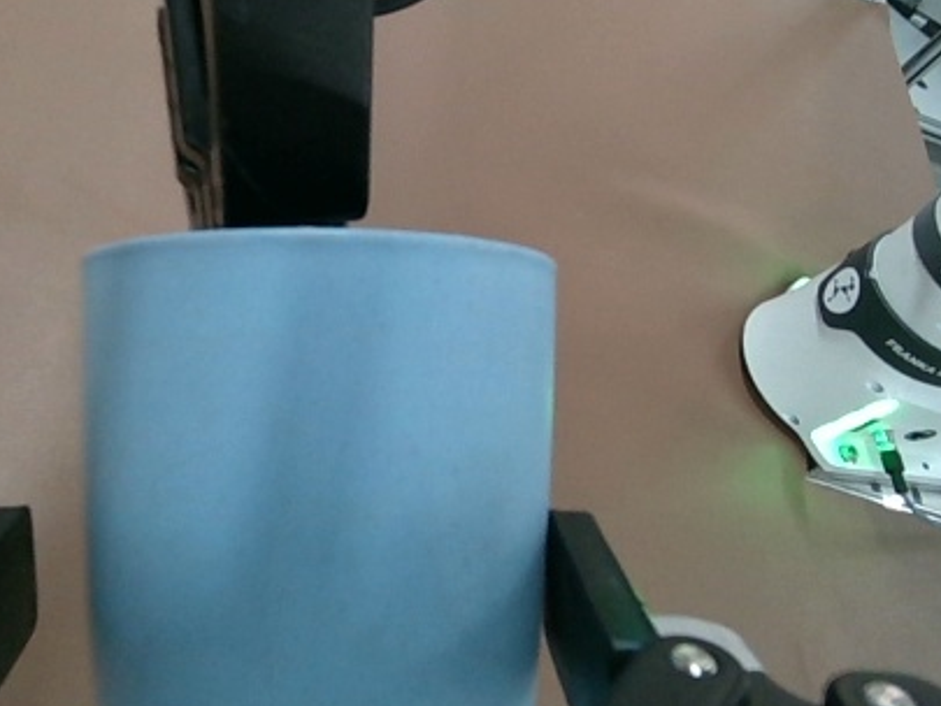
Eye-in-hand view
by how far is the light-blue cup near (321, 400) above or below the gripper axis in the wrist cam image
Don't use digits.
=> up by four centimetres
